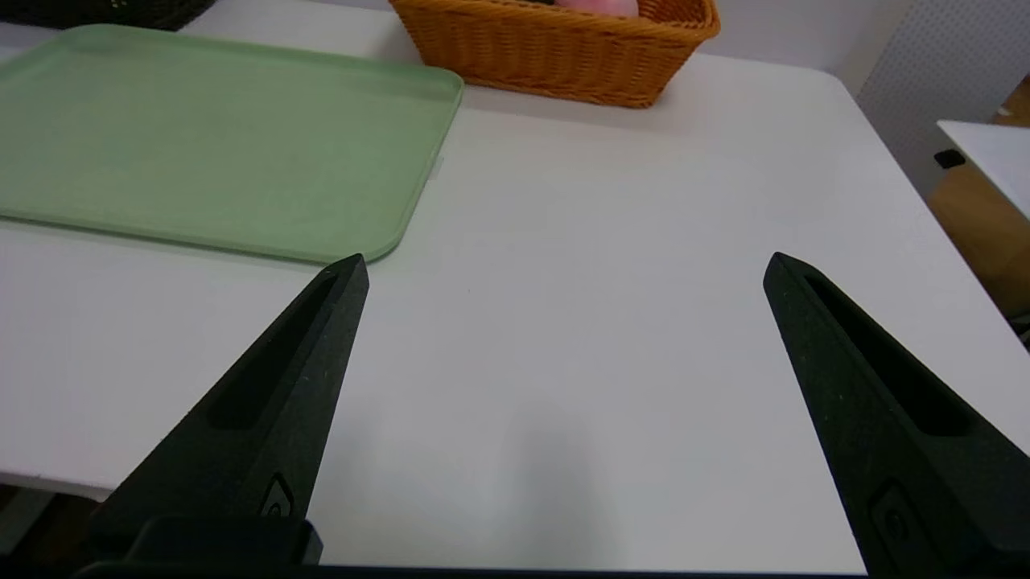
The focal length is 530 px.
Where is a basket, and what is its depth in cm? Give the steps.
Position in the image: (527, 47)
Opposite edges: (420, 53), (691, 53)
Span in the image = 691 − 420 = 271 px
Real span ≈ 24.1 cm
Distance = focal length × real span ÷ span in the image = 530 × 24.1 ÷ 271 = 47.1 cm
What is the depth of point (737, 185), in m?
0.426
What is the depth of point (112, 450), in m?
0.226
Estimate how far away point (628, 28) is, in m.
0.416
